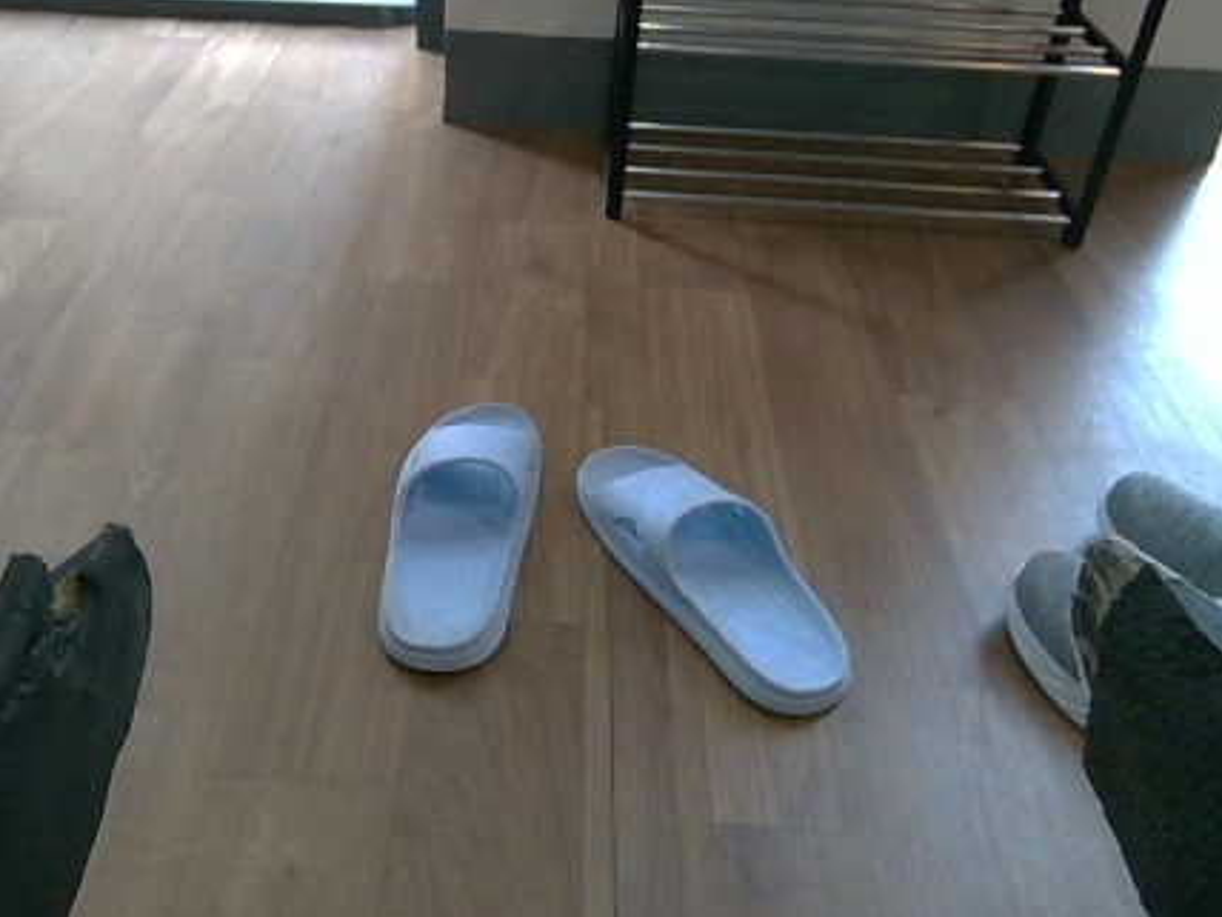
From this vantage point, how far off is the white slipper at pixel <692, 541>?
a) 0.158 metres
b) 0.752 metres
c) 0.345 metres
b) 0.752 metres
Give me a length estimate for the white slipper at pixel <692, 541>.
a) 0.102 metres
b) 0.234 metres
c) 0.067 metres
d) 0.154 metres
b) 0.234 metres
